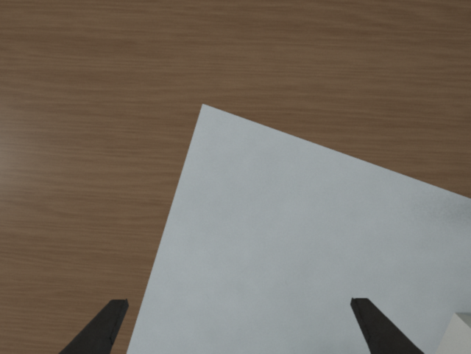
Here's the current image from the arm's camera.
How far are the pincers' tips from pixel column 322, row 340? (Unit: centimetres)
15.2 centimetres
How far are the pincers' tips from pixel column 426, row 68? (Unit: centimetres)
18.6 centimetres
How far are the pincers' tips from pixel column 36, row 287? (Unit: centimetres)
20.9 centimetres
